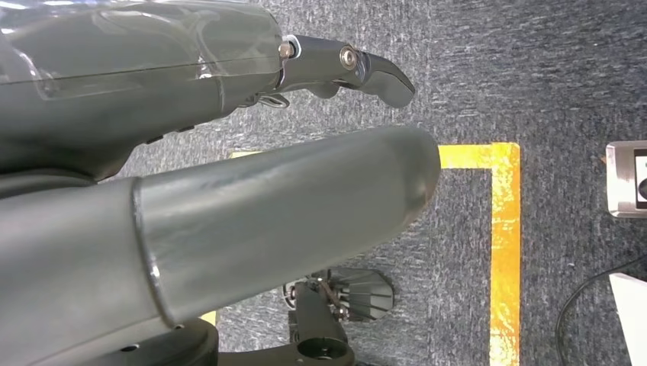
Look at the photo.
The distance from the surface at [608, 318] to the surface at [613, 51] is 0.449 meters.
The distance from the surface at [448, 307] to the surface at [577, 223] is 0.260 meters.
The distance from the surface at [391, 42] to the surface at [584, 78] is 0.368 meters.
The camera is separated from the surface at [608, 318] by 0.510 meters.
